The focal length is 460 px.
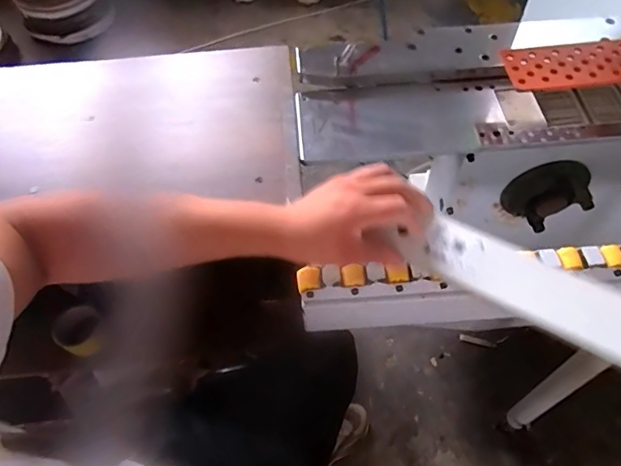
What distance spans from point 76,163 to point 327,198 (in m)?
0.394

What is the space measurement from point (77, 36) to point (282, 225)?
2.218 metres

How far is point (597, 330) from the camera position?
434 mm

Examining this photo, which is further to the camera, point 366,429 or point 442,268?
point 366,429

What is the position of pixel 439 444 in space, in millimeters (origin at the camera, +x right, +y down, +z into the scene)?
(342, 558, 1206)

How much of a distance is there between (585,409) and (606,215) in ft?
2.186

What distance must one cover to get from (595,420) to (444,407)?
0.375m

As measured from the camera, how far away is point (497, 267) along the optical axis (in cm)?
48.2

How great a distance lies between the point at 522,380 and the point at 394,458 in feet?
1.319

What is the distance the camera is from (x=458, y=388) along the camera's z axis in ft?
4.263

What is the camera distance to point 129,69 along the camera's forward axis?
70.1cm

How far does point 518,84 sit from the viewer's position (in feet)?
1.862

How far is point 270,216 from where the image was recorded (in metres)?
0.450

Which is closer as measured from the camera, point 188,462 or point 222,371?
point 188,462

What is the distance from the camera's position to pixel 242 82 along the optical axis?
70.7 cm

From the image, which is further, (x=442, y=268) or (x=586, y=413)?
(x=586, y=413)

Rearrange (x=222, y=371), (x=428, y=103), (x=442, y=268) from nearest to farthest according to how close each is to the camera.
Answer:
(x=442, y=268) < (x=222, y=371) < (x=428, y=103)

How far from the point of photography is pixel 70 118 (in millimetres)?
671

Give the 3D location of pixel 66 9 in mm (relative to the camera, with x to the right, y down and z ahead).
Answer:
(-1058, -974, 2045)

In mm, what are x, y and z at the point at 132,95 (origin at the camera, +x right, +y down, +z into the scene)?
(-259, -202, 684)

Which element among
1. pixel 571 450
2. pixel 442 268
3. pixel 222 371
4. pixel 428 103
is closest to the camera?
pixel 442 268

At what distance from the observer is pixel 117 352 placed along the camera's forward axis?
3.020 ft

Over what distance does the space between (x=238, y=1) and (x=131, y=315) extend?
1905mm
